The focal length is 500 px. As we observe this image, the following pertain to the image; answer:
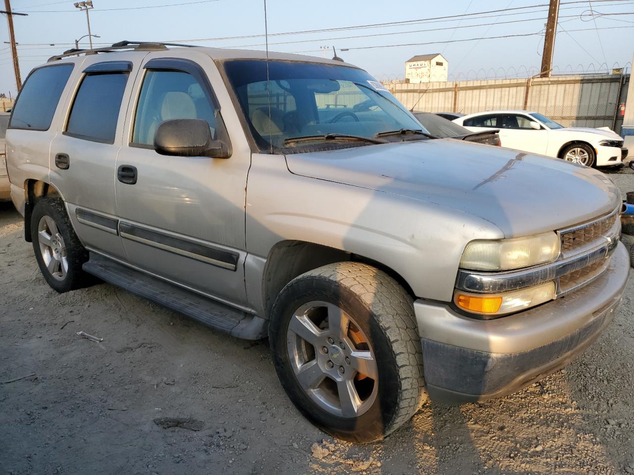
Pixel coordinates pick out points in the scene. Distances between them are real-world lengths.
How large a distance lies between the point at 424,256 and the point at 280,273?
0.96 m

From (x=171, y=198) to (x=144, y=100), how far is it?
2.55 feet

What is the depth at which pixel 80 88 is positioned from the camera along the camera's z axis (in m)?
3.92

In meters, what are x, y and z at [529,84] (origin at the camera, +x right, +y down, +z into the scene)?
(7.93, -5.73, 18.80)

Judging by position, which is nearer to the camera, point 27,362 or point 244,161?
point 244,161

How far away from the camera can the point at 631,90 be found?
568 inches

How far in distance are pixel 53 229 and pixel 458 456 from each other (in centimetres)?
371

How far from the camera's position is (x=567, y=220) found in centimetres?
214

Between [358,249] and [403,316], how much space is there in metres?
0.35

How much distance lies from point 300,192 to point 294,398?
1064 mm

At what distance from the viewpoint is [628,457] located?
2303 mm

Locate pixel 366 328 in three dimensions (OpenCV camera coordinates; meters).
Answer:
(0.21, 0.39, 2.15)

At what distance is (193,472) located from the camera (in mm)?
2262

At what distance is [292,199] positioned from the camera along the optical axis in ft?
7.95

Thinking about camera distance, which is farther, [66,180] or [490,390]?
[66,180]

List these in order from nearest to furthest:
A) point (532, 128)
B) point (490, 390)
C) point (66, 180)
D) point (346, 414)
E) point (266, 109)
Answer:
point (490, 390)
point (346, 414)
point (266, 109)
point (66, 180)
point (532, 128)

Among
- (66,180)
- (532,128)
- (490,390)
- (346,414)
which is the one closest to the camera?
(490,390)

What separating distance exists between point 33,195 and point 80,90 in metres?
1.19

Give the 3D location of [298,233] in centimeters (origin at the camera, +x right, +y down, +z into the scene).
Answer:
(-9, -2, 241)

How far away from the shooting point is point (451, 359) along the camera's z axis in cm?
201

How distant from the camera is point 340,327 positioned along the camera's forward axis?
90.9 inches

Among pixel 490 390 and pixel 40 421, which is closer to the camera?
pixel 490 390

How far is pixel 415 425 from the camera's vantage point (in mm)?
2584
